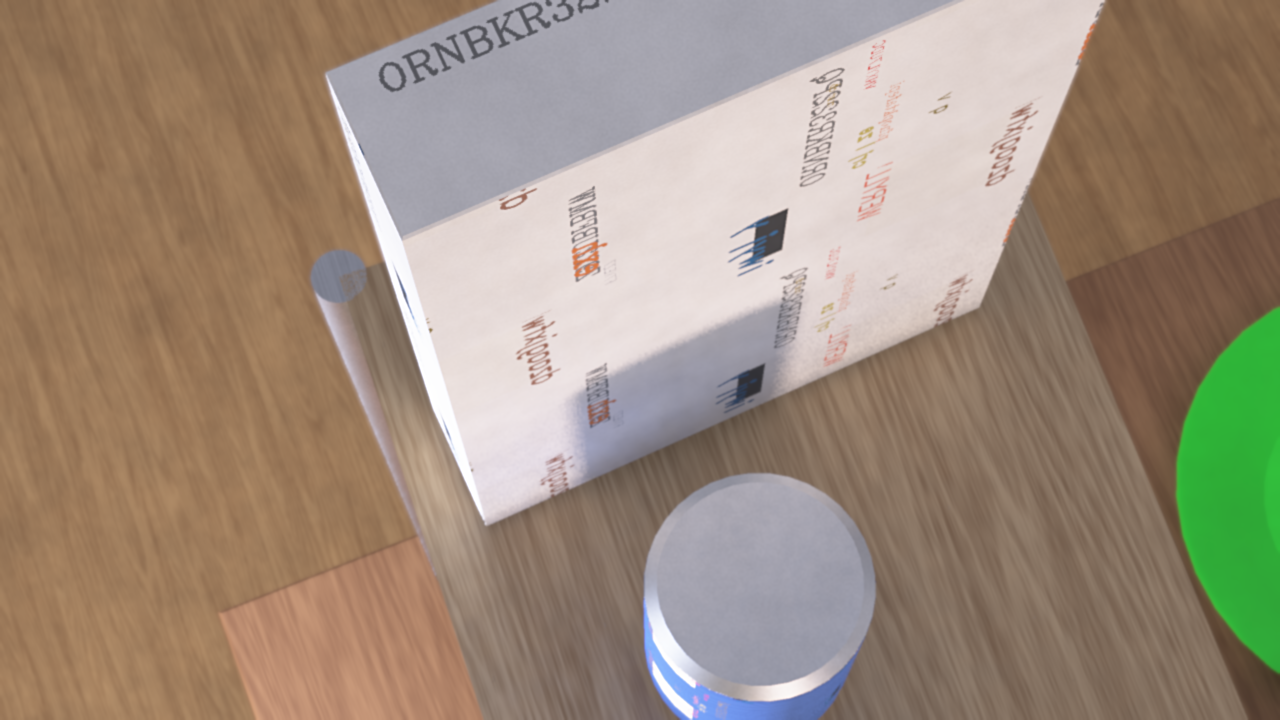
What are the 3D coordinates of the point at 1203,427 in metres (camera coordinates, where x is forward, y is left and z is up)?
(1.450, -0.333, -0.040)

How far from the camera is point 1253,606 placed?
56.04 inches

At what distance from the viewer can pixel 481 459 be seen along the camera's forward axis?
81.2 centimetres

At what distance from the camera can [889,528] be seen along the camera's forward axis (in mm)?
897

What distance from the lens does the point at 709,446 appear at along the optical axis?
0.91m

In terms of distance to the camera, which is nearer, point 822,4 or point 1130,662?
point 822,4

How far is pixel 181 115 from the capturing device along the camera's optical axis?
245.0 centimetres

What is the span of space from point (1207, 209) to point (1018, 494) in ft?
5.20

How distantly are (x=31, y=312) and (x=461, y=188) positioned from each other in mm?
1873

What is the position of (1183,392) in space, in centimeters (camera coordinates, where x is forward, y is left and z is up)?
(147.7, -32.7, -2.0)

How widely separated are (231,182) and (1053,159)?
81.4cm

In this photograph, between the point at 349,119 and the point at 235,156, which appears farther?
the point at 235,156

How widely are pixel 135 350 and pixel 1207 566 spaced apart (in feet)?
4.15

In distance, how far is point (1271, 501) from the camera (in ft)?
4.77

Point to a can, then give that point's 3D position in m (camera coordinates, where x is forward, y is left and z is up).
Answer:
[756,601], at (0.778, -0.037, -0.077)

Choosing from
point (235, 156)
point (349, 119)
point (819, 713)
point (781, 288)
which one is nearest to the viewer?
point (349, 119)

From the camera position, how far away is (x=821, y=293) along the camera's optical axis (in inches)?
31.78

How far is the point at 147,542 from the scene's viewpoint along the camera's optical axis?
91.56 inches
